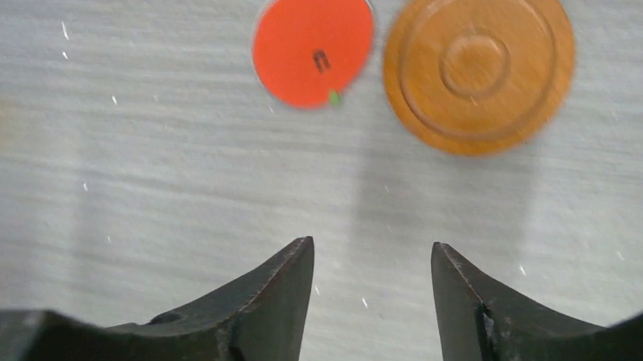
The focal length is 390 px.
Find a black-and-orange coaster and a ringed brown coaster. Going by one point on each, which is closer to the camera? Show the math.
Black-and-orange coaster: pixel (315, 30), depth ≈ 25.2 cm
Ringed brown coaster: pixel (478, 62), depth ≈ 22.9 cm
Depths: 22.9 < 25.2
Closer: ringed brown coaster
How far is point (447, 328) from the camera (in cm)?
11.6
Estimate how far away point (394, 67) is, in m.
0.24
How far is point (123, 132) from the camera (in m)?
0.29
